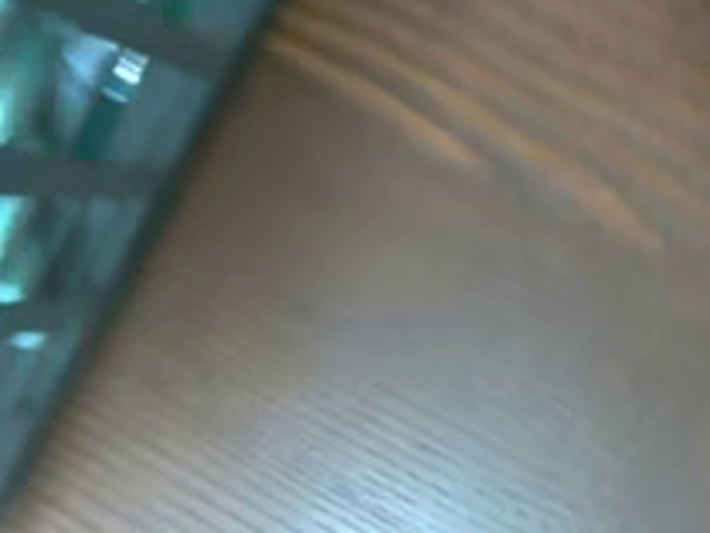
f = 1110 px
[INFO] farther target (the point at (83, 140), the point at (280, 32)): the point at (280, 32)
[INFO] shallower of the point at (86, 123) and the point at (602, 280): the point at (86, 123)
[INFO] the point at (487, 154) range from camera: 13 inches
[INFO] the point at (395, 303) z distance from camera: 14 inches
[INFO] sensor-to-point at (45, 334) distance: 13 inches
